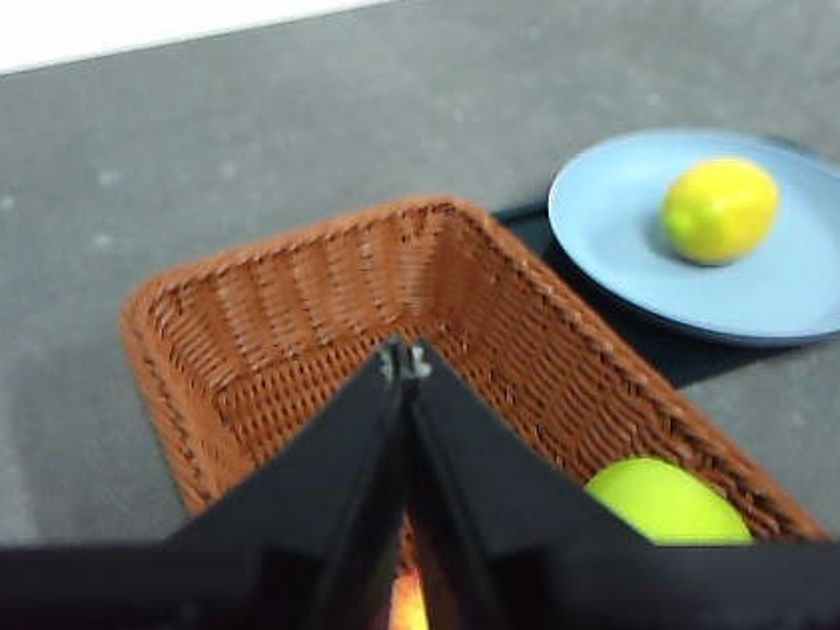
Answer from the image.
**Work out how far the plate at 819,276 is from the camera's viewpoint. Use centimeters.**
52.3 cm

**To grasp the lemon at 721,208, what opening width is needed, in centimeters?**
6.4 cm

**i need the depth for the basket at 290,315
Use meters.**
0.467 m

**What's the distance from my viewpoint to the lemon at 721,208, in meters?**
0.506 m

